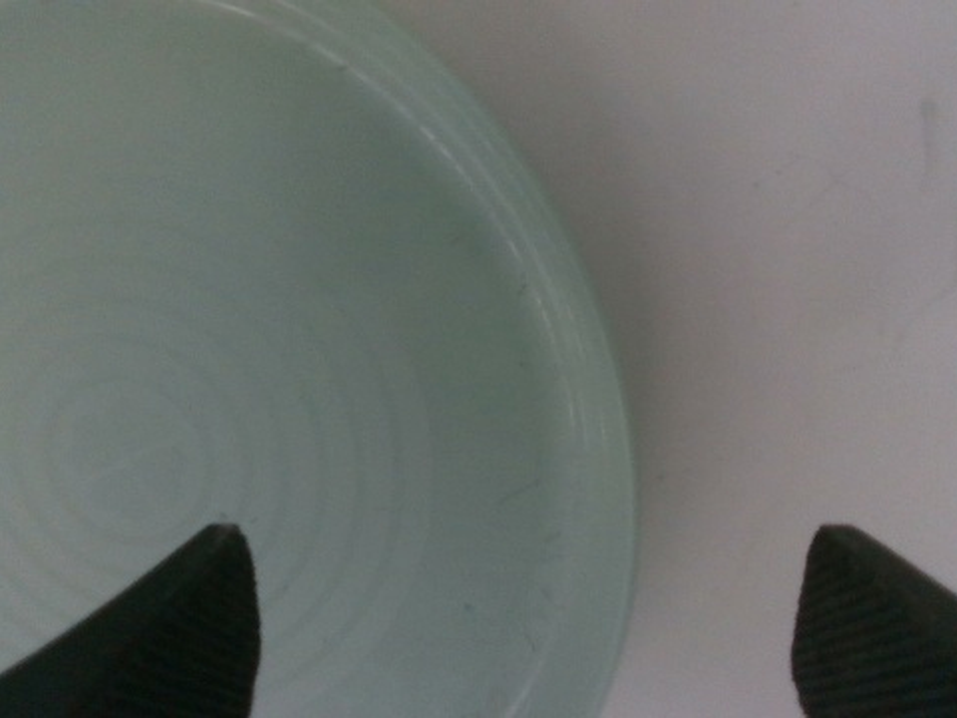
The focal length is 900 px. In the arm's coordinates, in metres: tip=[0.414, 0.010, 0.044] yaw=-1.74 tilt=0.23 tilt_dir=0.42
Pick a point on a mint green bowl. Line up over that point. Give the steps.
Mint green bowl: pixel (216, 302)
Where the gripper would land: (534, 522)
Offset right in the image ≈ -0.054 m
Offset up in the image ≈ 0.037 m
Image right, in the arm's axes = (cos(yaw), sin(yaw)) = (cos(-1.74), sin(-1.74)) = (-0.168, -0.986)
Image up, in the arm's axes = (-sin(yaw), cos(yaw)) = (0.986, -0.168)
Move = offset right × image right + offset up × image up = -0.054 × (-0.168, -0.986) + 0.037 × (0.986, -0.168) = (0.046, 0.047) m
Goal = tip + move = (0.414, 0.010) + (0.046, 0.047) = (0.460, 0.057) m
Length of the move = √(0.046² + 0.047²) = 0.066 m
Lined up before moving (within 0.02 m)? 0.066 ≥ 0.02, so no
